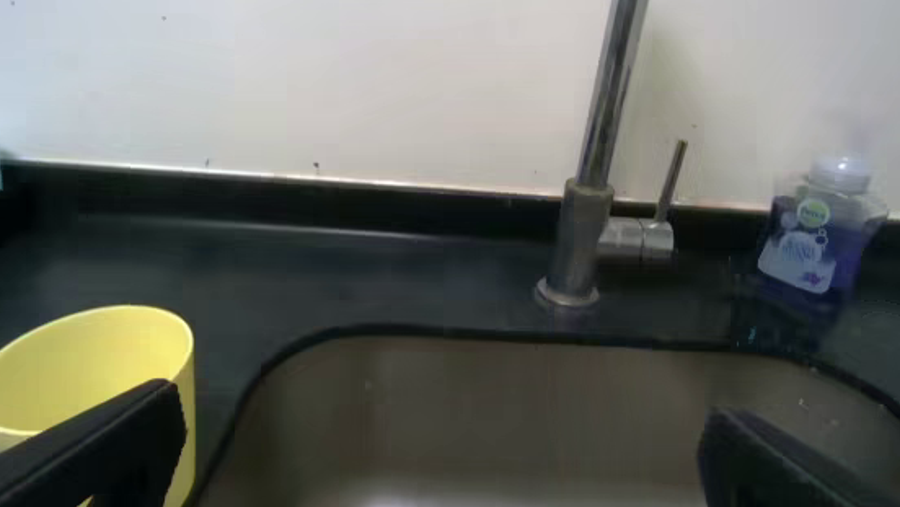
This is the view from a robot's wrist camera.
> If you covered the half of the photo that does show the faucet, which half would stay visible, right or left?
left
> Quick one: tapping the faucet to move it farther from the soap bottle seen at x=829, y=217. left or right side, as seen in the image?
right
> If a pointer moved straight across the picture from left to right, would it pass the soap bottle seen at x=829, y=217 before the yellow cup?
no
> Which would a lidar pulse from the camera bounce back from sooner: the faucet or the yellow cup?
the yellow cup
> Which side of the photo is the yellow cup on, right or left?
left
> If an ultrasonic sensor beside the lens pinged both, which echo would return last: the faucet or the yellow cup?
the faucet
